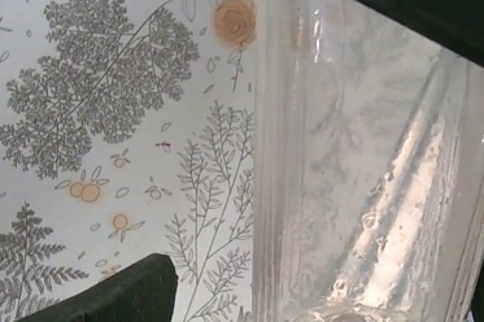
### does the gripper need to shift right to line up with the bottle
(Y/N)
Y.

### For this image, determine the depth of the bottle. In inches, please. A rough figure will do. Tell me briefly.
About 5 inches from the camera.

